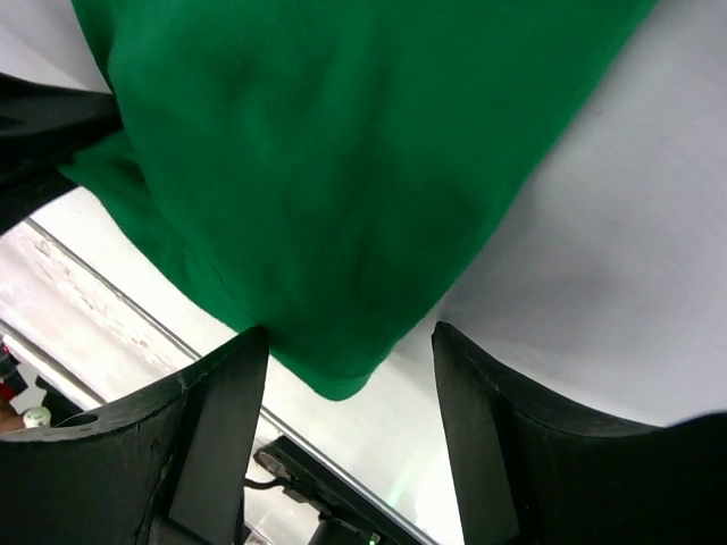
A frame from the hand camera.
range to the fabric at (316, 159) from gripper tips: 64 mm
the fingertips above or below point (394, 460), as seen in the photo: above
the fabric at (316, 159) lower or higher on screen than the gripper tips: higher
